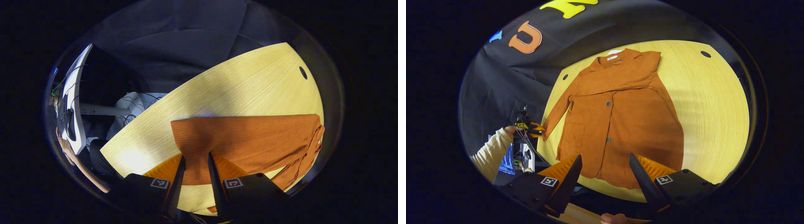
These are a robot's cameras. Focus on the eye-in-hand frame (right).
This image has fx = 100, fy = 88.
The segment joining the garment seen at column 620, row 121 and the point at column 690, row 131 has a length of 210 millimeters.
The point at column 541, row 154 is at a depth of 507 millimeters.
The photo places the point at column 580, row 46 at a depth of 447 millimeters.
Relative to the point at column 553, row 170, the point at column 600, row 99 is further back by 282 millimeters.
